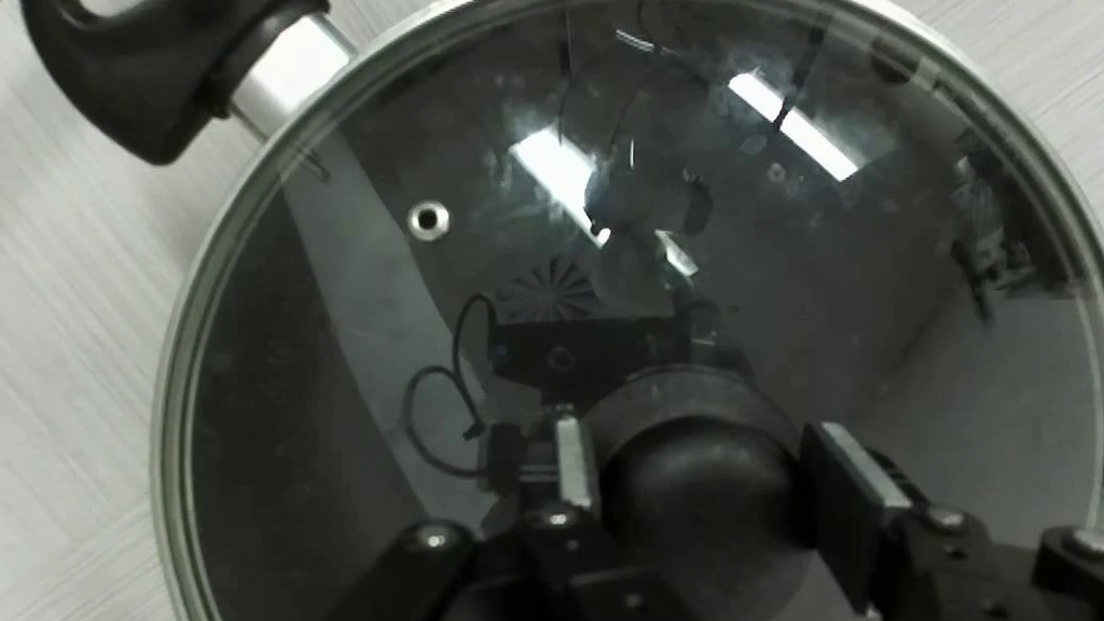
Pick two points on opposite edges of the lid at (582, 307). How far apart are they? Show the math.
Actual size ≈ 24.1 cm
Opposite edges: (161, 391), (1084, 208)
Size in the image = √((1084 - 161)² + (391 - 208)²) = 941 px
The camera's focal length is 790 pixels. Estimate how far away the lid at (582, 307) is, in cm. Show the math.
Depth = focal length × actual size / size in the image = 790 × 24.1 / 941 = 20.2 cm
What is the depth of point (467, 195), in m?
0.197
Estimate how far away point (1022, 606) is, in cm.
9.9
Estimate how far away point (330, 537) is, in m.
0.213
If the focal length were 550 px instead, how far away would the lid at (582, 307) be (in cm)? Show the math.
Depth = focal length × actual size / size in the image = 550 × 24.1 / 941 = 14.1 cm
